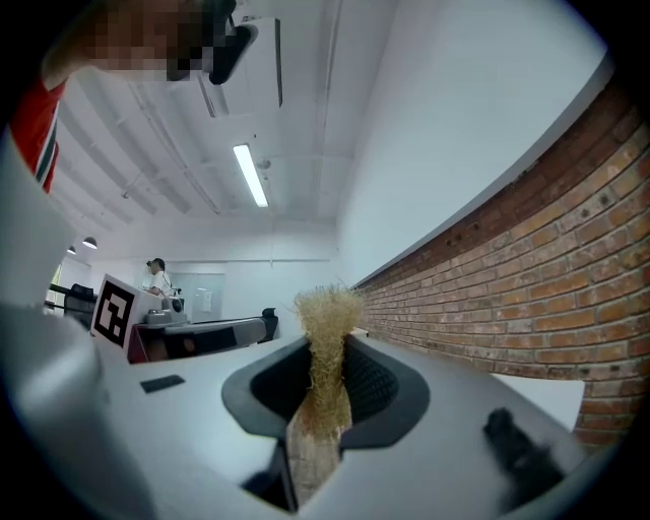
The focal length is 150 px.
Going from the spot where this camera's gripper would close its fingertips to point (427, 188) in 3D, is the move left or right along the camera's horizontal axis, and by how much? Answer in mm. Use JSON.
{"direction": "right", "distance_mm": 577}

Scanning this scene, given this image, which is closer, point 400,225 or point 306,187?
point 400,225

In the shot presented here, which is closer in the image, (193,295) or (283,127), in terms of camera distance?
(283,127)

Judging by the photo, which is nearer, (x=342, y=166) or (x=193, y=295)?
(x=342, y=166)

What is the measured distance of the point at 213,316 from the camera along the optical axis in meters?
4.21

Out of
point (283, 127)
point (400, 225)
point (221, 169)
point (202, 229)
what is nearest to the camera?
point (400, 225)

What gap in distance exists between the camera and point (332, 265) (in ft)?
10.71

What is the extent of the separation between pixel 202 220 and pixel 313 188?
9.949 ft

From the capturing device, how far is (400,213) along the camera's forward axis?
1022mm

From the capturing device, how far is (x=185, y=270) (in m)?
4.38

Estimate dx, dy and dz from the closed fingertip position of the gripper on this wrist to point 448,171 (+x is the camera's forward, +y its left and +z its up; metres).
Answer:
(0.455, -0.594, 0.475)

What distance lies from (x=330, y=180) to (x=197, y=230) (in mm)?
3511

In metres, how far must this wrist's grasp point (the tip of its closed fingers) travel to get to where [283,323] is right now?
3.02

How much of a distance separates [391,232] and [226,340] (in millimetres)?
1247

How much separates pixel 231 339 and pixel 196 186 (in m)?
3.82

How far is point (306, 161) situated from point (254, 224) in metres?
1.93

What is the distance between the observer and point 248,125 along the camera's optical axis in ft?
5.56

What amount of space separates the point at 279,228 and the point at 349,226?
1.78 m

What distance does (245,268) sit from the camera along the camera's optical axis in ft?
10.00

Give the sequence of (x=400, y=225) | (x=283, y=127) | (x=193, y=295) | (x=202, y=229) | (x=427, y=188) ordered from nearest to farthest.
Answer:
(x=427, y=188) → (x=400, y=225) → (x=283, y=127) → (x=202, y=229) → (x=193, y=295)

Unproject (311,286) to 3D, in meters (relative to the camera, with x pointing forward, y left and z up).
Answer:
(3.064, 0.302, -0.570)

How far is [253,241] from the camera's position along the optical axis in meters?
3.26

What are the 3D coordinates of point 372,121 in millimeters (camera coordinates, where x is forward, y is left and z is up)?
(1278, -492, 1471)

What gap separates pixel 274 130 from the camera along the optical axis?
1829 millimetres

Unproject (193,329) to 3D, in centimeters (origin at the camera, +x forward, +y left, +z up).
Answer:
(10.3, 11.7, -6.2)

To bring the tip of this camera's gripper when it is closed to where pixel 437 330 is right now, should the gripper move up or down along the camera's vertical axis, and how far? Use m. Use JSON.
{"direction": "down", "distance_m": 0.407}

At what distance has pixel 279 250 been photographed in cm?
325.1
